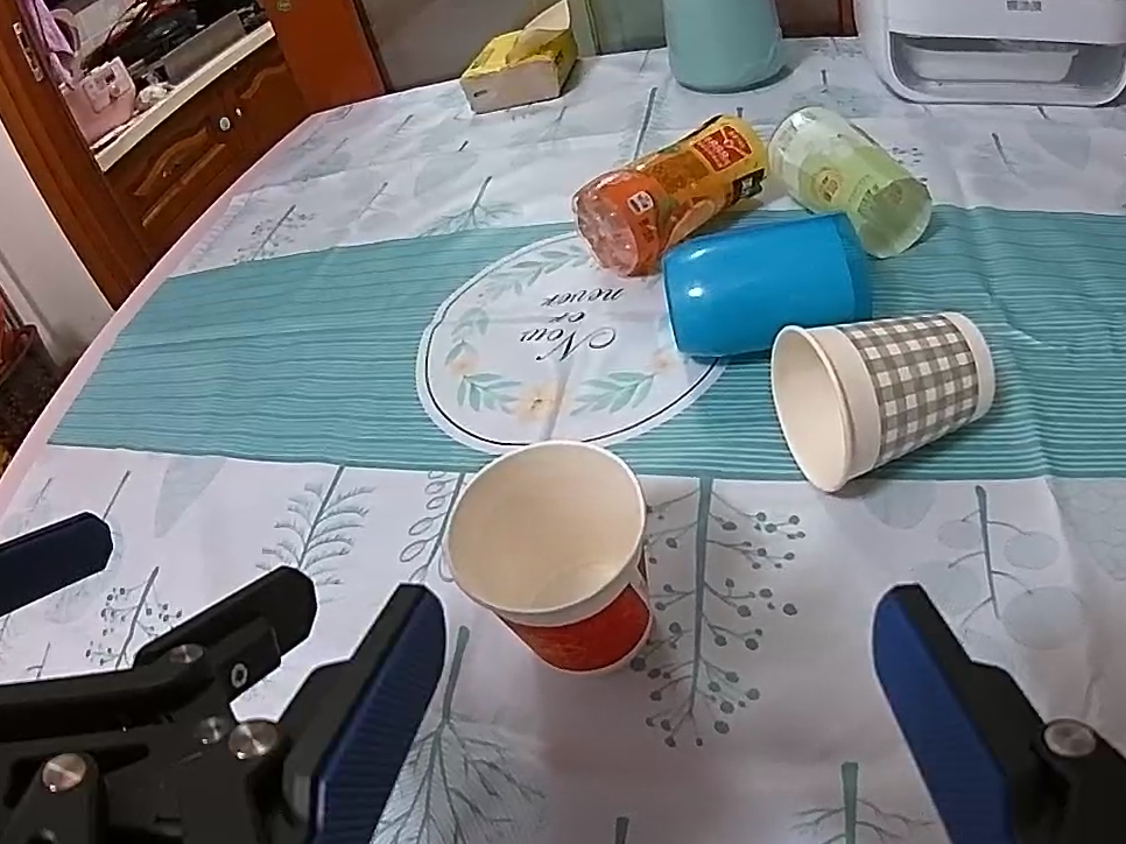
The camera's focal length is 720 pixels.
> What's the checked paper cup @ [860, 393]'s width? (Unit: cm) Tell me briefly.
The checked paper cup @ [860, 393] has a width of 5.8 cm.
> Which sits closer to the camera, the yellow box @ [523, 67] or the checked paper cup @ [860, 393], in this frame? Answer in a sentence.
Between the yellow box @ [523, 67] and the checked paper cup @ [860, 393], the lens is nearest to the checked paper cup.
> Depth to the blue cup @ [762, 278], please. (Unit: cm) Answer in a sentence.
Along the camera's viewing axis, the blue cup @ [762, 278] is 34.5 cm out.
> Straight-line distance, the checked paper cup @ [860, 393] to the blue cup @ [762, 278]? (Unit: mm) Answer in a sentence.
The 3D distance between the checked paper cup @ [860, 393] and the blue cup @ [762, 278] comes to 98 mm.
